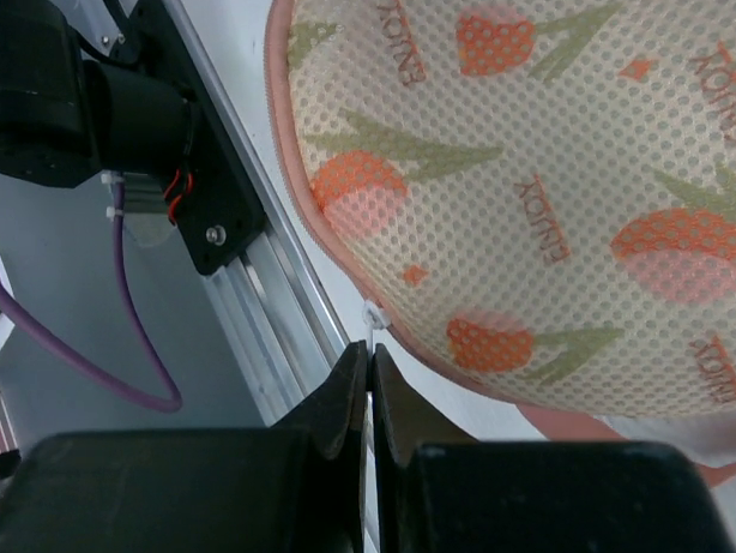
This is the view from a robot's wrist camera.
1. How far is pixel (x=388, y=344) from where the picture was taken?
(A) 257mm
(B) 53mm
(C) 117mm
A
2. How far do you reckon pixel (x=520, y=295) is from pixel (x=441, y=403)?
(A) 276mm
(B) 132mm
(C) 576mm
B
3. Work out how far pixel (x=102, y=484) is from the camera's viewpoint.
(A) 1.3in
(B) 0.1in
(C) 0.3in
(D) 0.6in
A
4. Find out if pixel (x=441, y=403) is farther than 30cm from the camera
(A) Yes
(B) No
B
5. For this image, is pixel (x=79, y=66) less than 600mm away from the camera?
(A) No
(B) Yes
B
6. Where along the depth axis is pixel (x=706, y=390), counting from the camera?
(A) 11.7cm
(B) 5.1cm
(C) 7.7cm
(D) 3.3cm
A
